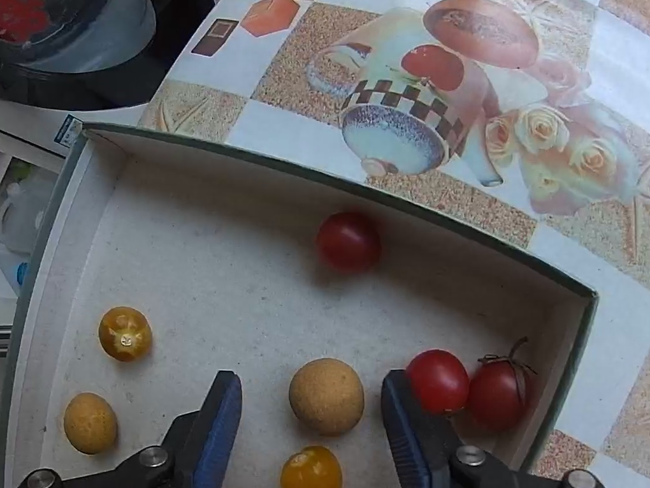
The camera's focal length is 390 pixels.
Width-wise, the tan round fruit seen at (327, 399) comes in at 2.4cm.
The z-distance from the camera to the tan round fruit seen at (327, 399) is 11.8cm.
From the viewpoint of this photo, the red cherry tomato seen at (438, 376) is 11.2cm away.
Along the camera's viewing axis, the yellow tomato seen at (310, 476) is 11.9cm out.
